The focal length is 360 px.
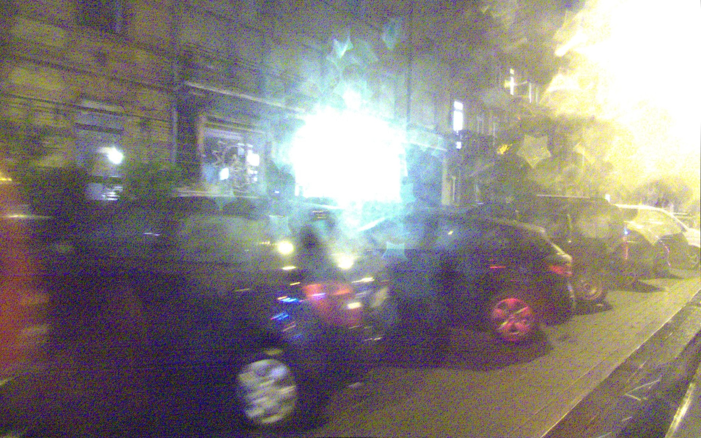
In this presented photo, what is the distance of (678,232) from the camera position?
9.80 metres

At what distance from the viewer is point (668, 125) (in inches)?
1486

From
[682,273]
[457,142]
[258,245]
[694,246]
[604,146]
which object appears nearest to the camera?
[258,245]

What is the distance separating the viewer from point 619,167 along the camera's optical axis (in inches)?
1552

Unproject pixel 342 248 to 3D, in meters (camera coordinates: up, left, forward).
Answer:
(-0.30, 0.03, 3.32)

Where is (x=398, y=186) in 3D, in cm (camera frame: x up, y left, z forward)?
(125, -244, 1681)

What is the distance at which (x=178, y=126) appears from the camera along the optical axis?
34.2ft

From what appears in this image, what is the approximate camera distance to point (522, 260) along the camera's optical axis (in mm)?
4225

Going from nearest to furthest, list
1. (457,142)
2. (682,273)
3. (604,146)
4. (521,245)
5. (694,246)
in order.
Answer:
(521,245), (682,273), (694,246), (457,142), (604,146)

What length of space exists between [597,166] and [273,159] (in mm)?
34493

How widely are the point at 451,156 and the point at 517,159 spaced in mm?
3169

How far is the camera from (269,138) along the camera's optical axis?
12184 mm

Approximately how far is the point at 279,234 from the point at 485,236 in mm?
2944

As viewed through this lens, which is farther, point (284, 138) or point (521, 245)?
point (284, 138)

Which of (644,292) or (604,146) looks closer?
(644,292)

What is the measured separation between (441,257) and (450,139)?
52.3 ft

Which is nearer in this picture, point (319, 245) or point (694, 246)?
point (319, 245)

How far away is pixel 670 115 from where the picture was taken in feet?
122

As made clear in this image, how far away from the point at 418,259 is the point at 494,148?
2010 centimetres

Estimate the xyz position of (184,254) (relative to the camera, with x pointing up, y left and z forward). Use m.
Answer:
(-0.28, 1.18, 2.64)

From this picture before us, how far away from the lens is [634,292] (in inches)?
290

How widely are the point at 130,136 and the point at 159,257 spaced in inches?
343

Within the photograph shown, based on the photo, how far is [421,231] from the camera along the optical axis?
4.63m
